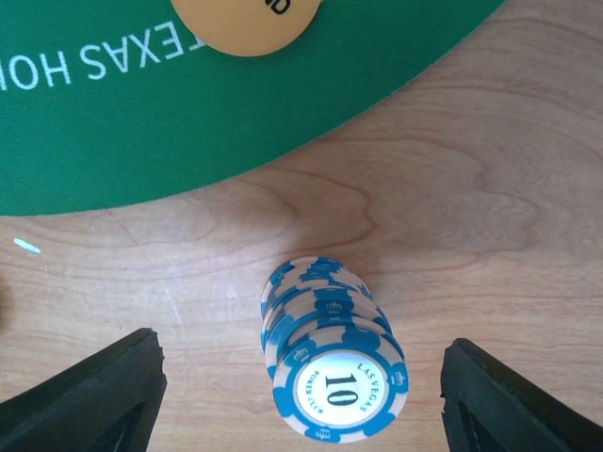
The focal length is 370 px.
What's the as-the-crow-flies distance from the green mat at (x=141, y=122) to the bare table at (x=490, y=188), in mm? 124 millimetres.
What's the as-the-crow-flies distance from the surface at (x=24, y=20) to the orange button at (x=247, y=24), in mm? 72 millimetres.
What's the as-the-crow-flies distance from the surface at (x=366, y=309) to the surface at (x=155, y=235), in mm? 82 millimetres.
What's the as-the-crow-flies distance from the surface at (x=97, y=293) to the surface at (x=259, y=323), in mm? 65 millimetres.
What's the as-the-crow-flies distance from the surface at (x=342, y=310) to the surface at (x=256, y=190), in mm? 55 millimetres.
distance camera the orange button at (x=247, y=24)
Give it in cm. 11.3 centimetres.
